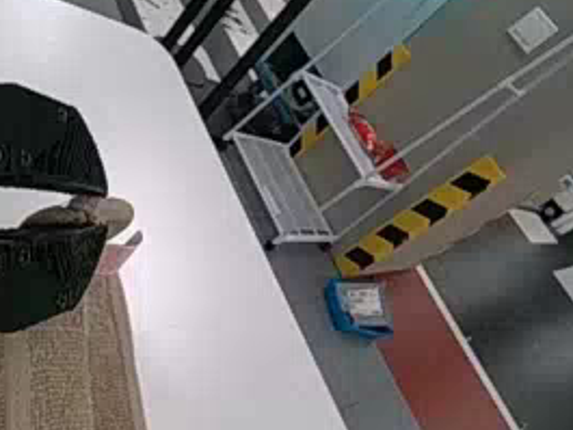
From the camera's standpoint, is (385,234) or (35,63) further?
(385,234)

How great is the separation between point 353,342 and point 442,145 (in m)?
0.86

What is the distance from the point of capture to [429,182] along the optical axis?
1.88 m

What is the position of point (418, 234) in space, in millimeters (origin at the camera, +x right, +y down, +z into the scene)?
(551, 82, 1999)

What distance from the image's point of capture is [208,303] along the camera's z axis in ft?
1.09

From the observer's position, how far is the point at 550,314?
4477 mm

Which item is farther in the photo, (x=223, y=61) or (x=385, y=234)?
(x=223, y=61)

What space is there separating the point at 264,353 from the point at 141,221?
131 millimetres

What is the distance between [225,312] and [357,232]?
1.76 metres

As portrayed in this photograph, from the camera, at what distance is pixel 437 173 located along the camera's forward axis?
6.102 feet

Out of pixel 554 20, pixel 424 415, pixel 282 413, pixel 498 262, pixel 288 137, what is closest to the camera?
pixel 282 413

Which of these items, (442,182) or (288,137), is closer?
(442,182)

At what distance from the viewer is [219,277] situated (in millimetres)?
355

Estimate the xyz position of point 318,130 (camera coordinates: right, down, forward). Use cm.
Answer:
(15.0, -39.9, 222.1)

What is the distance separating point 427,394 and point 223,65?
75.71 inches

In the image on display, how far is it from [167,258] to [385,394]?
1.76m

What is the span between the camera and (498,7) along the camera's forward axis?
175.9 cm

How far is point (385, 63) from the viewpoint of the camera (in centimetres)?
202.6

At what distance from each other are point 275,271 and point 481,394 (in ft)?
4.74

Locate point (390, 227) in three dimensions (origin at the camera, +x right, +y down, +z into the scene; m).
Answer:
(0.433, 0.054, 1.993)

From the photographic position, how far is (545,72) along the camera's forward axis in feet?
5.08

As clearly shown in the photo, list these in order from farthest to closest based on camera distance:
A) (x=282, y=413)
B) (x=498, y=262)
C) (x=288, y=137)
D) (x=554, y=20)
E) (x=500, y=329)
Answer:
(x=498, y=262) → (x=500, y=329) → (x=288, y=137) → (x=554, y=20) → (x=282, y=413)

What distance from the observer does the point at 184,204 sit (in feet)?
1.23
